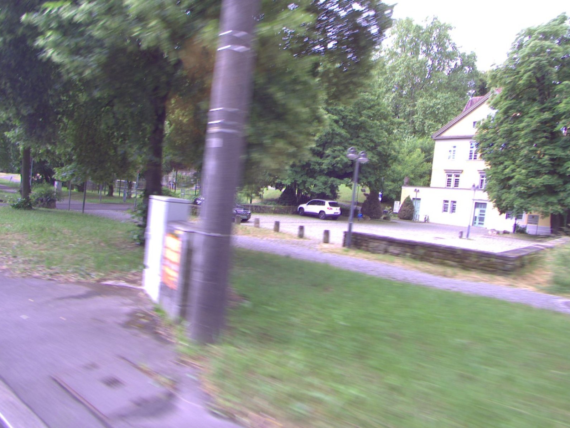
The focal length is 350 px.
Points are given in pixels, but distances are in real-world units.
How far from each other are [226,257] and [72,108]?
9703 millimetres

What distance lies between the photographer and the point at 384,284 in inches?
296

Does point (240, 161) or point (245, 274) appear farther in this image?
point (245, 274)

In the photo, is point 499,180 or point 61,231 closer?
point 61,231

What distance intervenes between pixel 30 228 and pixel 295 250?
770cm

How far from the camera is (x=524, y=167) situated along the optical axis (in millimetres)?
25039

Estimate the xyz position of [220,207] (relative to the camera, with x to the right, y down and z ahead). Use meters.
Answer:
(-0.60, -0.06, 3.35)

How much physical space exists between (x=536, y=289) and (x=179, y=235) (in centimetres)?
927

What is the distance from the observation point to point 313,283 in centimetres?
658

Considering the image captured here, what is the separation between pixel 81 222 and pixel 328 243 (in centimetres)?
967

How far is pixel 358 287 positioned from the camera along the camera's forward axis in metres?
6.27

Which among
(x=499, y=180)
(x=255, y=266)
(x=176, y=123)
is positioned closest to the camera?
(x=255, y=266)

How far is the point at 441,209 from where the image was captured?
146 ft

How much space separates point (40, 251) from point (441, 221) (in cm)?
4479

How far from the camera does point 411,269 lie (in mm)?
10583

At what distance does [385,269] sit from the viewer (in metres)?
10.0

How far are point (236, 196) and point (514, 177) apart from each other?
2798 centimetres

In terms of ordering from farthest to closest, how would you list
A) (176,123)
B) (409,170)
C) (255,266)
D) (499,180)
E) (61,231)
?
(409,170) → (499,180) → (176,123) → (61,231) → (255,266)

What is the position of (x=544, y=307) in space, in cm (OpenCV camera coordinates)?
(482, 168, 623)

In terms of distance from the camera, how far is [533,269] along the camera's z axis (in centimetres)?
1051

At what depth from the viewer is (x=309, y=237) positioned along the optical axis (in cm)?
1663

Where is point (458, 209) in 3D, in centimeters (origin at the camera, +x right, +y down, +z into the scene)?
(2175, -53, 4274)

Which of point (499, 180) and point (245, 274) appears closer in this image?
point (245, 274)
